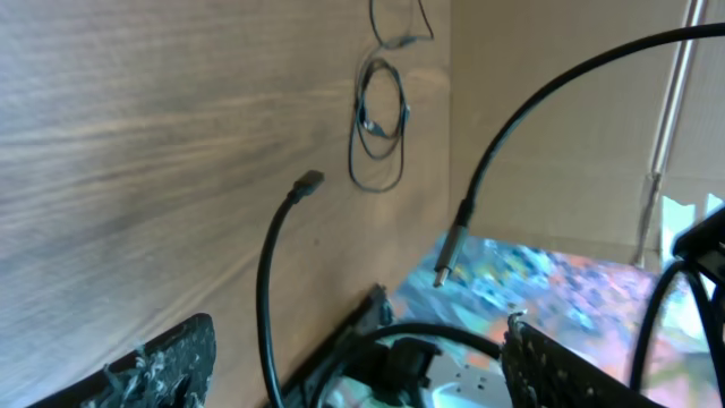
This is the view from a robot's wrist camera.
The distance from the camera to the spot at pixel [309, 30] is 17.3 inches.
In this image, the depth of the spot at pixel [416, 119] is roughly 29.4 inches.
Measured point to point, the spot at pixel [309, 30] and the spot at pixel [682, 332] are 39.7 inches apart.
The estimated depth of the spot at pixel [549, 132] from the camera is 32.6 inches.
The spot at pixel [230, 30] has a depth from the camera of 13.7 inches.
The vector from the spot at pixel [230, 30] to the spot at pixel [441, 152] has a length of 25.3 inches.
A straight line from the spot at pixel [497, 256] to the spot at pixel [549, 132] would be 14.3 inches long.
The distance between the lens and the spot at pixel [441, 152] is 35.6 inches.
